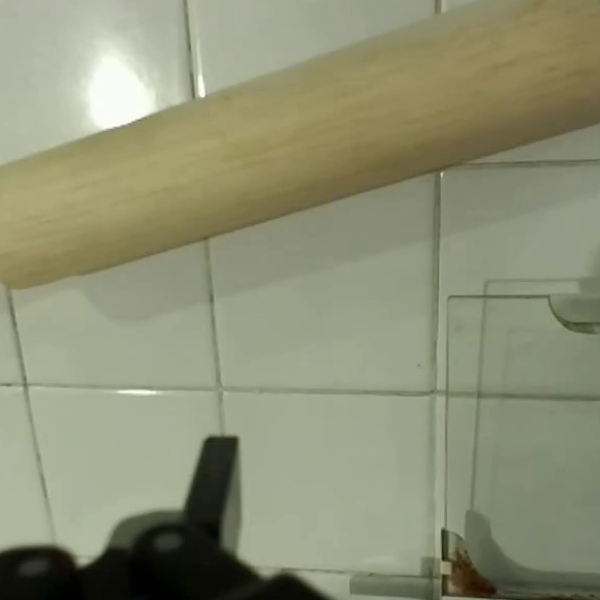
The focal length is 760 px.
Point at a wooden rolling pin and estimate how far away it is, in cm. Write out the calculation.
Position in the image: (302, 140)
Edge pixels: (321, 55), (362, 192)
Span in pixels = sqrt((362 - 321)**2 + (192 - 55)**2) = 143 px
Real span ~ 5.5 cm
Distance = focal length * real span / span in pixels = 760 * 5.5 / 143 = 29.2 cm
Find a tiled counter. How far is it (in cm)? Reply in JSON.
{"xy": [125, 482], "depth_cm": 42.9}
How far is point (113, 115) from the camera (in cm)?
35.6
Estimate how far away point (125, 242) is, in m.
0.323
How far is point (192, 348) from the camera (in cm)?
39.3
